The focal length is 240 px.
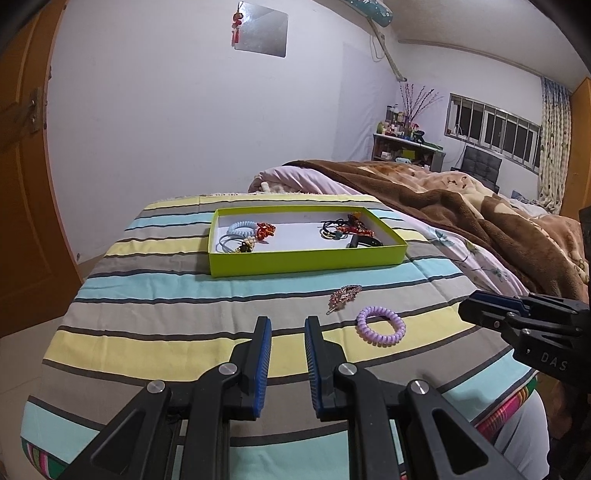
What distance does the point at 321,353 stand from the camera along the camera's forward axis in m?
0.09

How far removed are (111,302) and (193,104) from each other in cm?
126.5

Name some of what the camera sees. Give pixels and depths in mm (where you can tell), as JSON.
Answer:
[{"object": "lime-green tray", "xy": [306, 259], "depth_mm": 295}, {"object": "pink rhinestone hair clip", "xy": [345, 295], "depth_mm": 269}, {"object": "blue coil tie", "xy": [242, 226]}, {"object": "purple coil hair tie", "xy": [381, 326]}, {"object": "striped bedspread", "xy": [169, 301], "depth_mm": 234}]

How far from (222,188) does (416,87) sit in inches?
98.99

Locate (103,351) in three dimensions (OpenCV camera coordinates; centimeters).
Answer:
(-18.9, 10.4, 15.5)

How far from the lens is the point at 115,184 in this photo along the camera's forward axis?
38.37 inches

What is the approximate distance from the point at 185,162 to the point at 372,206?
1.11 m

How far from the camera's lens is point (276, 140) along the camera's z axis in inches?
62.00

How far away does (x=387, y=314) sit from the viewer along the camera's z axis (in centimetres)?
24.0

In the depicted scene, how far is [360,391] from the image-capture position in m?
0.06

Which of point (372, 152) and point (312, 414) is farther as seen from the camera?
point (372, 152)

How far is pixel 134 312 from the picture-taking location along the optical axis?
209 millimetres

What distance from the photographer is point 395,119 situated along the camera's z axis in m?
2.37

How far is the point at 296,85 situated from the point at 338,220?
1.50 m

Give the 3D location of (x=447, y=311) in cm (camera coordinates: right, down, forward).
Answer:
(19.9, 8.7, 25.2)

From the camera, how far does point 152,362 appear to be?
162mm

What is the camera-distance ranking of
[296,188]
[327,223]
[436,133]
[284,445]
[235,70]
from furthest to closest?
[436,133] → [235,70] → [296,188] → [327,223] → [284,445]

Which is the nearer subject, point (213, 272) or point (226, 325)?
point (226, 325)
